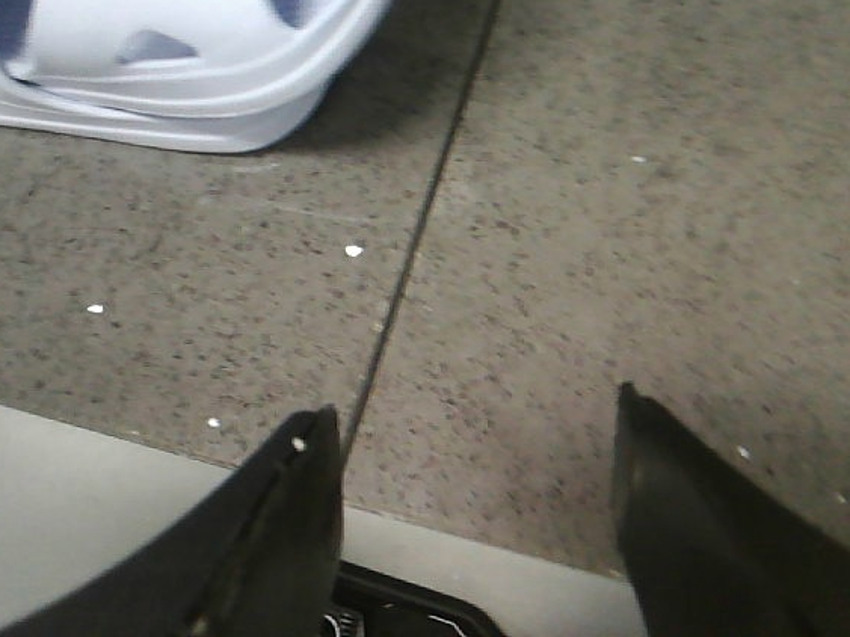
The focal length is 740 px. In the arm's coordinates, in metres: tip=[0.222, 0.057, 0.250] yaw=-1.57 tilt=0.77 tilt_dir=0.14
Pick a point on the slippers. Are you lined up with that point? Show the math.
Slippers: pixel (178, 18)
Where the gripper would land if lowered vertically: (534, 521)
Gap right in the picture ≈ -0.101 m
Gap up in the picture ≈ 0.150 m
Picture right, in the arm's axes = (cos(yaw), sin(yaw)) = (cos(-1.57), sin(-1.57)) = (0.001, -1.000)
Picture up, in the arm's axes = (-sin(yaw), cos(yaw)) = (1.000, 0.001)
Move = gap right × picture right + gap up × picture up = -0.101 × (0.001, -1.000) + 0.150 × (1.000, 0.001) = (0.150, 0.101) m
Goal = tip + move = (0.222, 0.057) + (0.150, 0.101) = (0.372, 0.158) m
Length of the move = √(0.150² + 0.101²) = 0.181 m
Lined up (within 0.02 m)? 0.181 ≥ 0.02, so no
